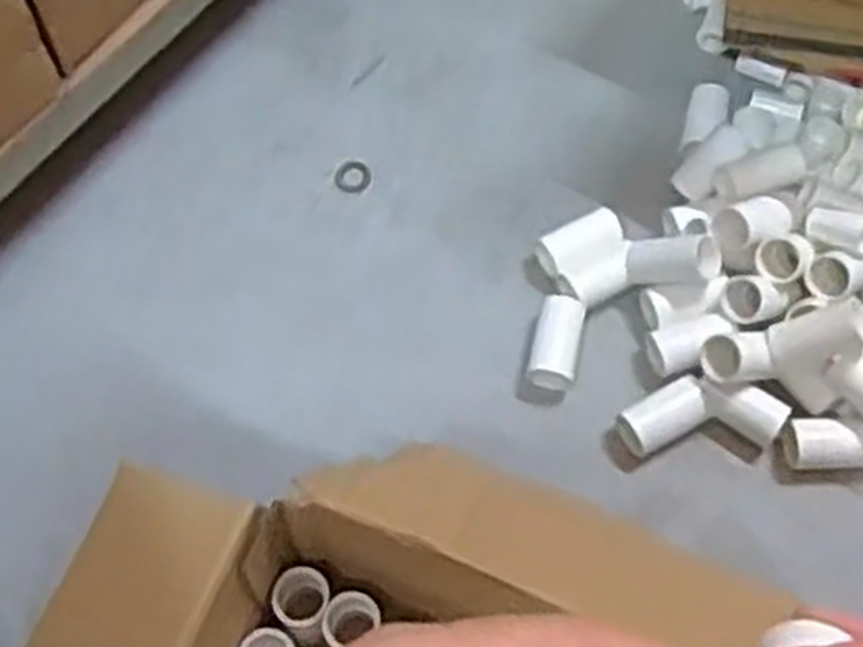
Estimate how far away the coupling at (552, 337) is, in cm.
72.2
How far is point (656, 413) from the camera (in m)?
0.68
